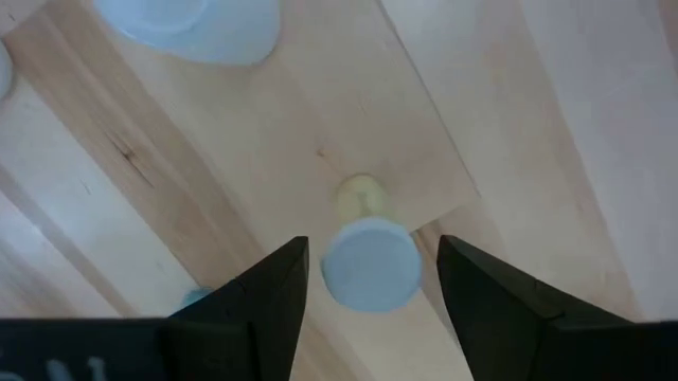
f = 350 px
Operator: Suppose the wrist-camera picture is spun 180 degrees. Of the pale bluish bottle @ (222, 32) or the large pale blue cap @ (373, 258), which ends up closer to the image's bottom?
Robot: the pale bluish bottle
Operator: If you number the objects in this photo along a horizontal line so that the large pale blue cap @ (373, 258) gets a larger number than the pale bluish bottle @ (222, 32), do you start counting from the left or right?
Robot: left
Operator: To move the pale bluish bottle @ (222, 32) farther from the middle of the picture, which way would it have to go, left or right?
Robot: left
